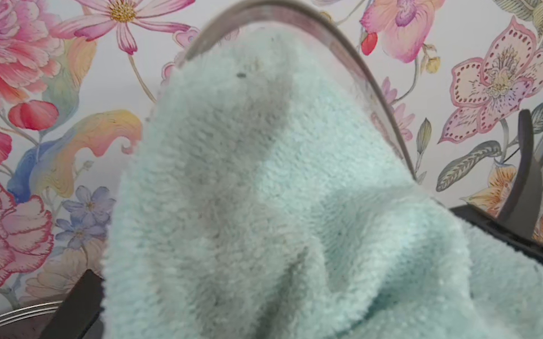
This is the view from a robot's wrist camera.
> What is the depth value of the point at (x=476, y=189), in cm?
Estimated at 59.9 centimetres.
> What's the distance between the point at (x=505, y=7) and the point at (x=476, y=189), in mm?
That's roughly 255 millimetres.
